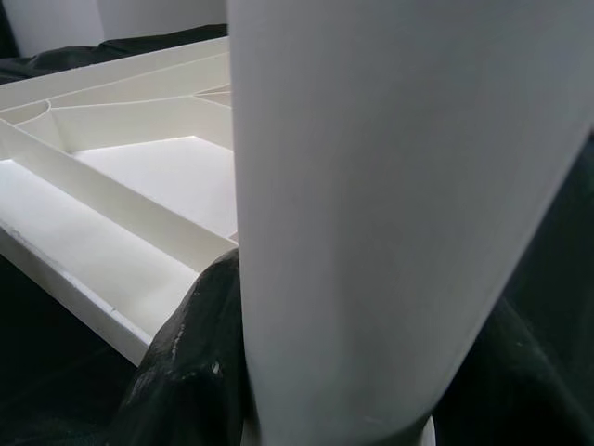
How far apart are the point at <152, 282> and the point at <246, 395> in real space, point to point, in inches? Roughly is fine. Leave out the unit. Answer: 4
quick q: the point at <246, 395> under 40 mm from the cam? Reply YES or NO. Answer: NO
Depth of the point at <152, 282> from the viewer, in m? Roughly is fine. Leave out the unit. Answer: 0.15
